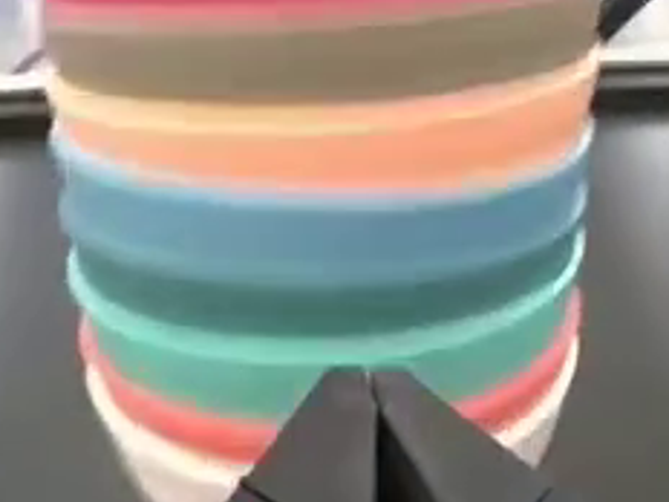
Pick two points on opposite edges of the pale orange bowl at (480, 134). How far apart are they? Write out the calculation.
True span ≈ 12.1 cm
Opposite edges: (79, 144), (585, 117)
Span in pixels = √((585 - 79)² + (144 - 117)²) = 507 px
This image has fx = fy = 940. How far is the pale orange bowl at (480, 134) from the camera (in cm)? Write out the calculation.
Distance from the camera = focal length · true span / span in pixels = 940 · 12.1 / 507 = 22.4 cm
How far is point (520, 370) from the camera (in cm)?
23.7
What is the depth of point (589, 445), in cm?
34.8
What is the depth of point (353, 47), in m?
0.191
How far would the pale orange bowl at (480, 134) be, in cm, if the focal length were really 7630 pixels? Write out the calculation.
Distance from the camera = focal length · true span / span in pixels = 7630 · 12.1 / 507 = 182.1 cm
